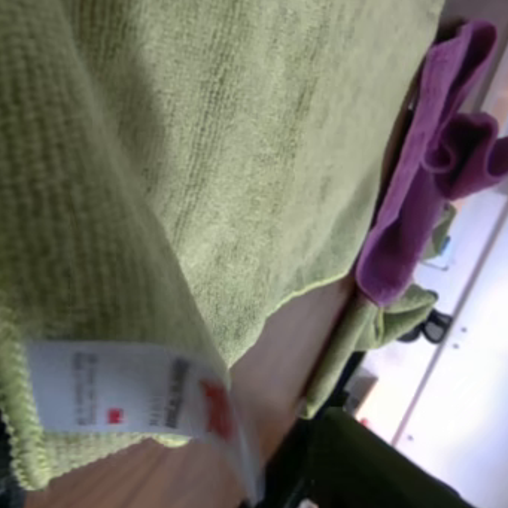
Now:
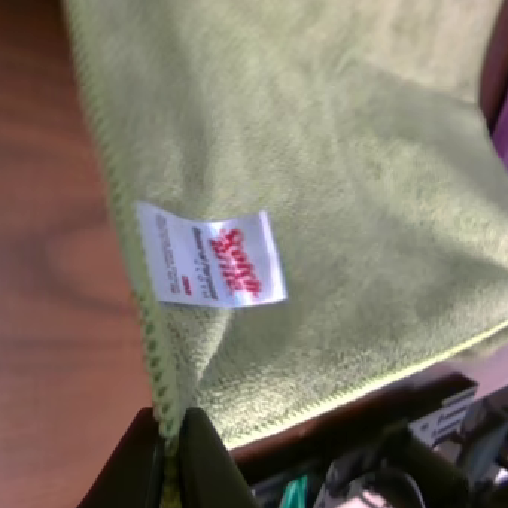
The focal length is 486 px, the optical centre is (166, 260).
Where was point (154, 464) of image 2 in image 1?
on the gripper
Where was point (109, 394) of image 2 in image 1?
out of view
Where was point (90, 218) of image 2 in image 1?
out of view
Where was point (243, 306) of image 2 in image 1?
out of view
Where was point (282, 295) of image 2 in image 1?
out of view
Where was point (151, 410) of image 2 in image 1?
on the gripper
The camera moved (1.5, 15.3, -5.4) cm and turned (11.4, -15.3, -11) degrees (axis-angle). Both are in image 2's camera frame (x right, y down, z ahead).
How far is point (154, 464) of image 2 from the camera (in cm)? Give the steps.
Match in image 1: it moves with the camera, so can't triangulate
Depth ≈ 7.0 cm
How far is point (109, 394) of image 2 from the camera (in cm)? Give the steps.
Match in image 1: out of view, so can't triangulate
Depth ≈ 24.8 cm
